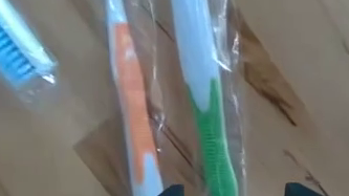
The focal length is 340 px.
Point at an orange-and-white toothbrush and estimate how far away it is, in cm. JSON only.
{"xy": [133, 106], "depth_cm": 13.2}
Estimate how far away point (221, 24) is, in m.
0.125
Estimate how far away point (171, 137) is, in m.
0.136
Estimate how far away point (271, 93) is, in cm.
12.9
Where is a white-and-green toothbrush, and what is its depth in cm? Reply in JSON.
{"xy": [217, 148], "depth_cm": 12.8}
